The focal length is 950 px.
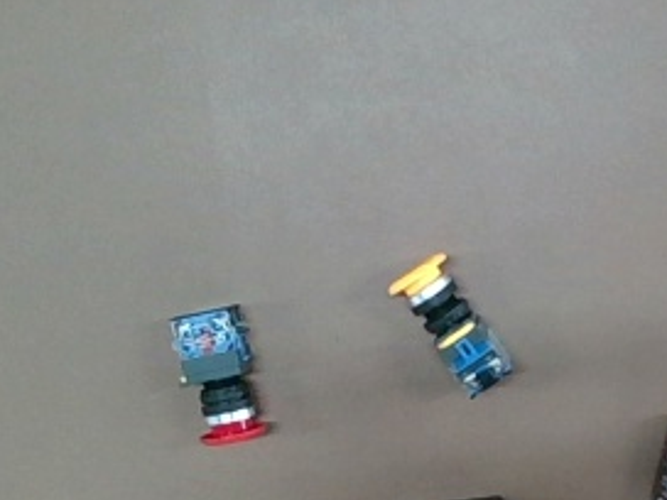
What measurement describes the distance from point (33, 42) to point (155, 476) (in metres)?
0.259

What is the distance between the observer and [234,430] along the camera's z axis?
0.560 m

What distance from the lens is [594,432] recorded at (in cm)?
55.3

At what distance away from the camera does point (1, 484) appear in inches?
24.04

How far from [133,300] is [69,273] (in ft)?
0.129

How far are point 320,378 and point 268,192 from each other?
0.113 metres

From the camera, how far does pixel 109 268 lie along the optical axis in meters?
0.590

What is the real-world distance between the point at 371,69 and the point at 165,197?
0.458 feet

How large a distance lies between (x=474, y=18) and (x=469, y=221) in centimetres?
11.4

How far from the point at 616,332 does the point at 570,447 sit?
0.076m

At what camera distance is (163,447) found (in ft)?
1.950

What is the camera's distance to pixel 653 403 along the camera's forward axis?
546mm

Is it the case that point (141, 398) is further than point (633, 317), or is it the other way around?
point (141, 398)

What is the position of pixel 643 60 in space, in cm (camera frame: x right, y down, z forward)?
(17.6, -10.9, 53.3)

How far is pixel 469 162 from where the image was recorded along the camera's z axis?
21.76 inches

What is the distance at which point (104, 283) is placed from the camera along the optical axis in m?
0.591

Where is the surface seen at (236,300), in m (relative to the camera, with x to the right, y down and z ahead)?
(-0.055, 0.031, 0.580)

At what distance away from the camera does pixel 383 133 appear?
559 millimetres

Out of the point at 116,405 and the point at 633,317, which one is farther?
the point at 116,405

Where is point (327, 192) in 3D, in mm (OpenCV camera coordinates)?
(-2, -32, 567)
